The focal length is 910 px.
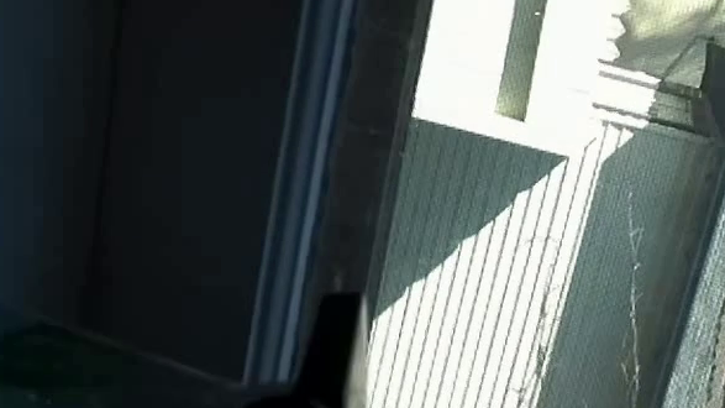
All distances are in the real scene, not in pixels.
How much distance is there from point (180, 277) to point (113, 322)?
1.15 inches

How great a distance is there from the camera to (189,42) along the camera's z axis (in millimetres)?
264

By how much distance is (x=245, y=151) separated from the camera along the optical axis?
26.8 cm

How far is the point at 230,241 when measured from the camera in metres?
0.28

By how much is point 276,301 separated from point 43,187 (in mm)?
74

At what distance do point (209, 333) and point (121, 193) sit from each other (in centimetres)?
5.0

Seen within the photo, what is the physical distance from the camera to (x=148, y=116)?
0.27 m

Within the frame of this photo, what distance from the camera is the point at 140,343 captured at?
0.968ft

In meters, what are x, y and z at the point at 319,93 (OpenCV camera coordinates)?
(-0.012, -0.032, 0.268)

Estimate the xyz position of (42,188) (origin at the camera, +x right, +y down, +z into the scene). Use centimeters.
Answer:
(-8.8, -0.4, 25.9)

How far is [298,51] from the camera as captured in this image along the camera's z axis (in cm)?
25.8

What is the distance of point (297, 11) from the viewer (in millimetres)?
254

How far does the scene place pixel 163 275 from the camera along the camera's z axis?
28.6 centimetres

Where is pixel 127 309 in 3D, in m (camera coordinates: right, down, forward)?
(-0.073, 0.033, 0.293)

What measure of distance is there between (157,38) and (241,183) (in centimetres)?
4.7

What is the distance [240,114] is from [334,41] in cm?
3.4

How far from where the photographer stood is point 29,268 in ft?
0.86
